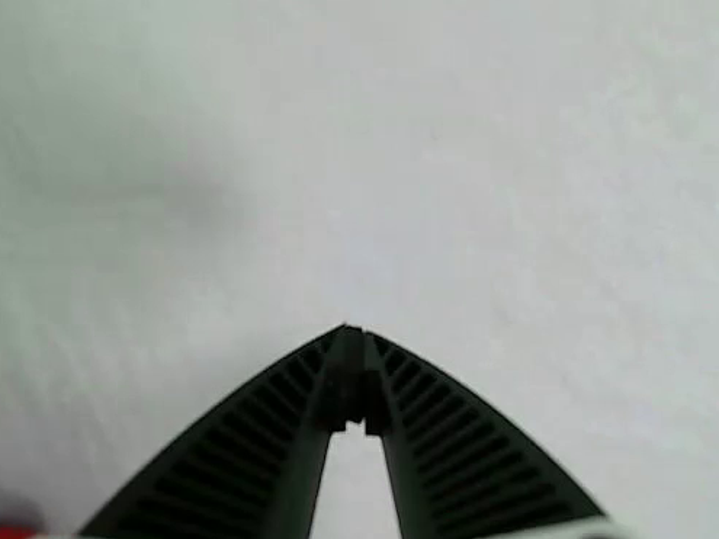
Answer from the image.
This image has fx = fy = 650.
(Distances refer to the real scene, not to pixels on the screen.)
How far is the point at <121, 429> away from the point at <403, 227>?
Roughly 3.9 in
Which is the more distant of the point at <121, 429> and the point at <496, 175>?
The point at <121, 429>
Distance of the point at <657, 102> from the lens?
Roughly 5.9 in
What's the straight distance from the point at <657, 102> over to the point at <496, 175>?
Roughly 1.6 in
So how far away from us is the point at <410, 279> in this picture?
Roughly 6.6 in
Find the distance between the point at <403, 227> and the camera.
Roughly 6.5 in
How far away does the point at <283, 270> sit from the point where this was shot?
Roughly 6.7 in
